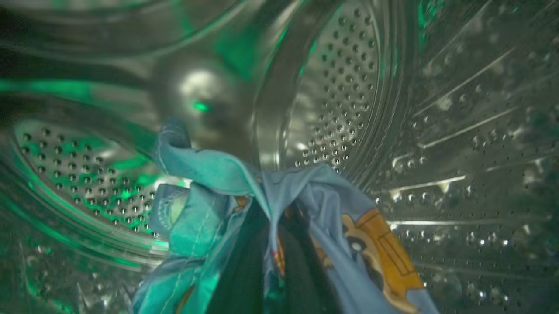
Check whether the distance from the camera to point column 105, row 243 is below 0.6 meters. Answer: yes
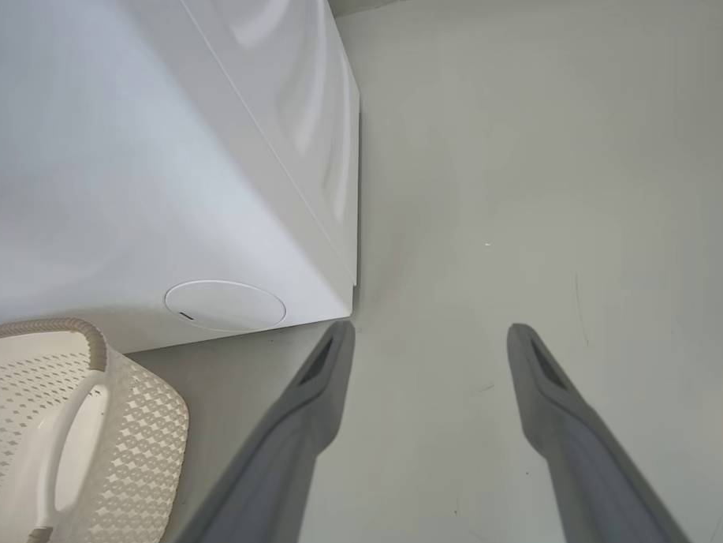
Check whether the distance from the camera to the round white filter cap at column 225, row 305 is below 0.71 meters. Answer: yes
